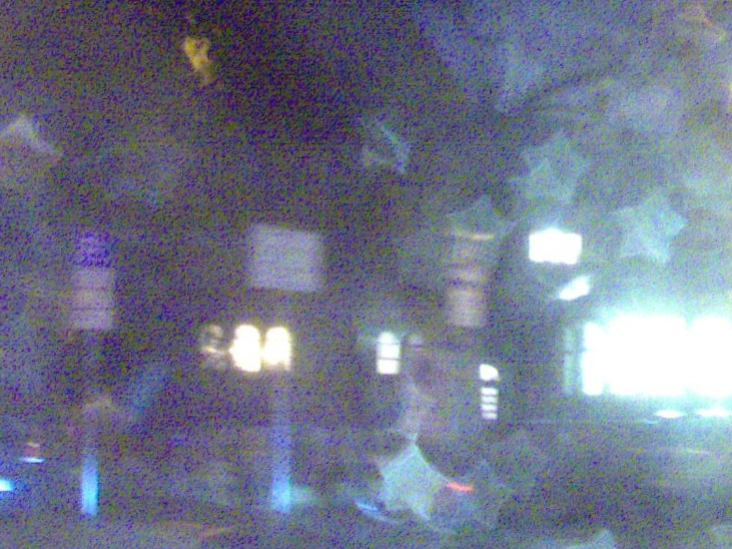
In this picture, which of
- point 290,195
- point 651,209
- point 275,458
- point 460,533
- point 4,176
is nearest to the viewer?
point 460,533

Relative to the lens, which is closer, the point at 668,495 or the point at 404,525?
the point at 404,525

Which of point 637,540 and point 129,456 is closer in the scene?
point 637,540

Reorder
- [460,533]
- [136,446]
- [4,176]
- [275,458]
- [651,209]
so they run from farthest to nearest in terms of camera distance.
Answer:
1. [651,209]
2. [4,176]
3. [136,446]
4. [275,458]
5. [460,533]

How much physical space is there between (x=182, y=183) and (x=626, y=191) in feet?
61.2

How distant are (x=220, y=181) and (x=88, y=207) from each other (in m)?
3.99

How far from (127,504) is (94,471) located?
1.63 meters

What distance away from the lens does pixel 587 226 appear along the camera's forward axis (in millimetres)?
39071

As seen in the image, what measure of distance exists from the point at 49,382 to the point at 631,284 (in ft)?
59.7

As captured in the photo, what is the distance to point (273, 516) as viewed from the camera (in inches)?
491

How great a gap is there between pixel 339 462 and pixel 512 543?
10.1 ft

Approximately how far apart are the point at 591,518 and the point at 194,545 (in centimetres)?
573

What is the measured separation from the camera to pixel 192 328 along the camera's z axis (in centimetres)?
2882

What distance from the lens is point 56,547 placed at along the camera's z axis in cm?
1030

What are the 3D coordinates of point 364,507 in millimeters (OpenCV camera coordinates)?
(-7, 3134, 13722)

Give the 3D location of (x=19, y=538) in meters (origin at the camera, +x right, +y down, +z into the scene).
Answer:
(-3.83, 2.87, 11.38)

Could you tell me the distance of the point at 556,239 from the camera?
38.8m

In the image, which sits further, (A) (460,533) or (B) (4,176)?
(B) (4,176)

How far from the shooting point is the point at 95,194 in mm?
31386

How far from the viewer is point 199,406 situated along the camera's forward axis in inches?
1135

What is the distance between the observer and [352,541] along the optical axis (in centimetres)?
1117

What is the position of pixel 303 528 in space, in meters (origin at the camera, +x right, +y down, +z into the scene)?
(-0.72, 2.90, 11.64)

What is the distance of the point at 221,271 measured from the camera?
32.2m
